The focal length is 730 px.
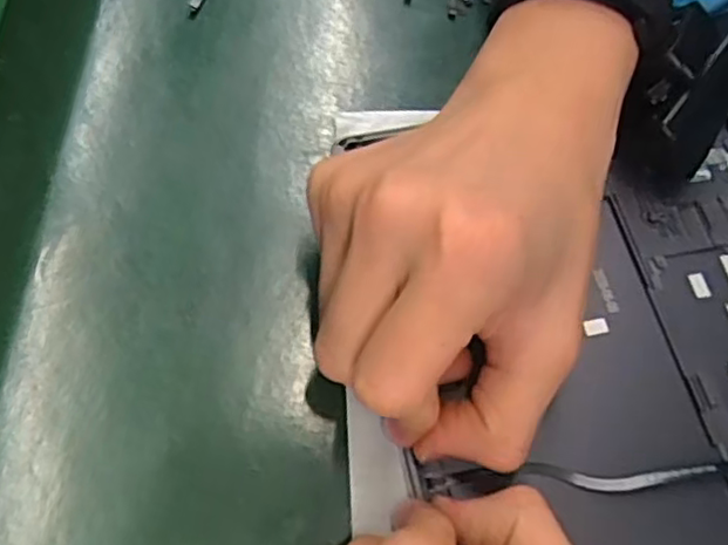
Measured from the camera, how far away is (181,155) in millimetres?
280

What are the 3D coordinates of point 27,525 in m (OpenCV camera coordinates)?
(-0.103, 0.076, 0.228)

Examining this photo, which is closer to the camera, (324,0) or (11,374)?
(11,374)

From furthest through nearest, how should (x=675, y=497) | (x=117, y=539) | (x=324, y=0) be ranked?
(x=324, y=0) → (x=675, y=497) → (x=117, y=539)

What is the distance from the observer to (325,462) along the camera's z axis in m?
0.25

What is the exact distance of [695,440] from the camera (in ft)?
0.87

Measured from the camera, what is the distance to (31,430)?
0.24m

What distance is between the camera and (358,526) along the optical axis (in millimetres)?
242

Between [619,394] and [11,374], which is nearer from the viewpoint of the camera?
[11,374]

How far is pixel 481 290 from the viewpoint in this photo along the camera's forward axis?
191 millimetres

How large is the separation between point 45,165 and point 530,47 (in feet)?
0.60

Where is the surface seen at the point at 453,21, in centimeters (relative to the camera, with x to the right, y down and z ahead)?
(3.9, -11.2, 31.8)

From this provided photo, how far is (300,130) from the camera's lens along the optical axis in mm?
289

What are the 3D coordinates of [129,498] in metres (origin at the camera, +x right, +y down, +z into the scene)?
(-0.074, 0.070, 0.237)

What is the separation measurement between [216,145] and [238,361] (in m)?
0.09

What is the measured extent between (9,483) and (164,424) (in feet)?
0.16

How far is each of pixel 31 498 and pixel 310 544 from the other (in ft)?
0.29

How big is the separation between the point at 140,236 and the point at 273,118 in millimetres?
71

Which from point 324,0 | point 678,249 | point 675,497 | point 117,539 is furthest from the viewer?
point 324,0

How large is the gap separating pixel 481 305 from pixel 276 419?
9.3cm

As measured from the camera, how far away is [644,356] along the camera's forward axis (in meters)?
0.27

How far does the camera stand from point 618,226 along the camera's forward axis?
0.29 metres
